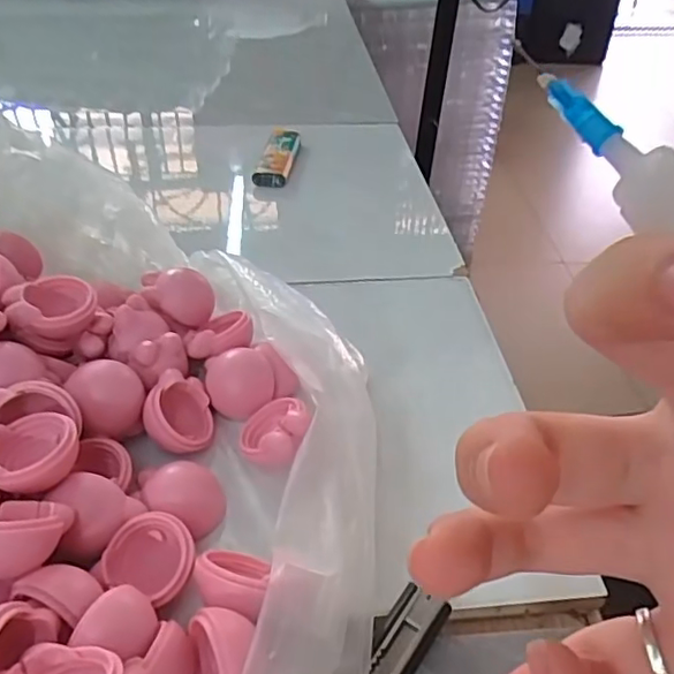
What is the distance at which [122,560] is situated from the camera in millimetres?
210

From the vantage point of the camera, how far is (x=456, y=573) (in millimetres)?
119

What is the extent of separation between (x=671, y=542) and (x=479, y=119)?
5.291 ft

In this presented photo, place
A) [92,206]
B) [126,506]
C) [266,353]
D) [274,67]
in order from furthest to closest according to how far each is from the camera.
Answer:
[274,67] > [92,206] > [266,353] > [126,506]

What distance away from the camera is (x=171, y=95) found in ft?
3.730

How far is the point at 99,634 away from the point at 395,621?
86 mm

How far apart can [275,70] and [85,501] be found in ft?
4.600

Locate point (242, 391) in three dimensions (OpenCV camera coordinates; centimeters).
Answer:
(-3.8, 2.2, 26.6)

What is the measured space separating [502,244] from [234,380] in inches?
64.57

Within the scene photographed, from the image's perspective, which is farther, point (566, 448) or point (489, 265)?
point (489, 265)

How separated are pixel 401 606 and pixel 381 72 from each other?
4.622ft

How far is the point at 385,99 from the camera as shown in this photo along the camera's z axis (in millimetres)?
1548

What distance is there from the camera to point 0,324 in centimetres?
24.3

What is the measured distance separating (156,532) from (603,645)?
0.137m

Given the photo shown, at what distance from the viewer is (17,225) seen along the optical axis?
1.039 feet

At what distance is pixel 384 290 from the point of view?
351mm

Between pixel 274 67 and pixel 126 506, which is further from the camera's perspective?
pixel 274 67

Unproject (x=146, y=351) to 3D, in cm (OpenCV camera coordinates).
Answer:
(-7.5, 0.6, 26.1)

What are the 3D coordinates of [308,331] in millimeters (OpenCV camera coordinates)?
(-12, -2, 268)

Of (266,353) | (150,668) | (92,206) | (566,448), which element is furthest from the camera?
(92,206)

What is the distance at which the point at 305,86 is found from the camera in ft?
5.003

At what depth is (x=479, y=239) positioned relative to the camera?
1.796 meters

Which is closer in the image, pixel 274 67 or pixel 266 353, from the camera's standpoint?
pixel 266 353
